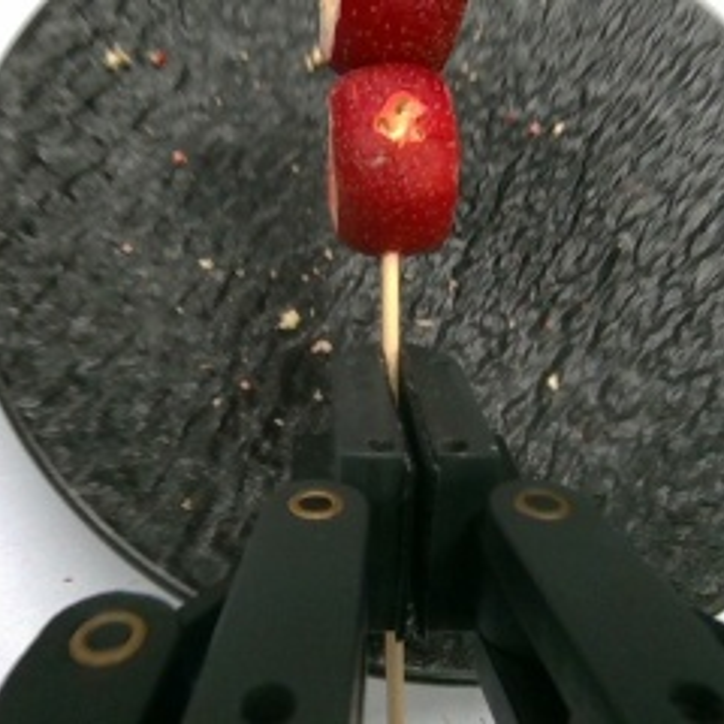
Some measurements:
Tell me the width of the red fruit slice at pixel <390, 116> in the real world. 1.8 centimetres.
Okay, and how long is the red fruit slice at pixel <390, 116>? 2.7 centimetres.
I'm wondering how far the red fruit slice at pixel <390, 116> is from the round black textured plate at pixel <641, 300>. 9.9 centimetres.
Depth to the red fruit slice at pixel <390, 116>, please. 9.1 centimetres.
